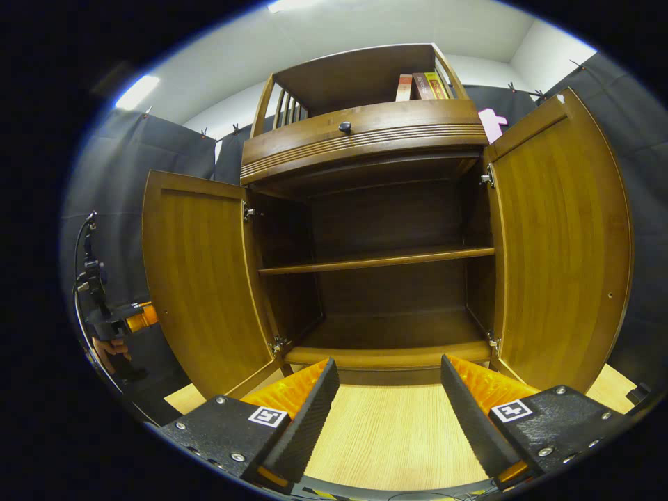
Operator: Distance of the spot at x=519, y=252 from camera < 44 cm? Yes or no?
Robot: yes
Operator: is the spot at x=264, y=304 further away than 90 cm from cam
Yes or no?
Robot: no
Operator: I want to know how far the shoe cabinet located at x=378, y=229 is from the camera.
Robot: 79.1 cm
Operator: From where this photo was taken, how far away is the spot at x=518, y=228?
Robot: 26.2 cm
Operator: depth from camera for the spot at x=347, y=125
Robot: 39.3 cm
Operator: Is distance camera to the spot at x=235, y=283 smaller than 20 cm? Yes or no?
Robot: no
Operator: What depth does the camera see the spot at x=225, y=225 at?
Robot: 44.9 cm
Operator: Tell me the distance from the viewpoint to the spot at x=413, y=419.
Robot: 32.2 cm
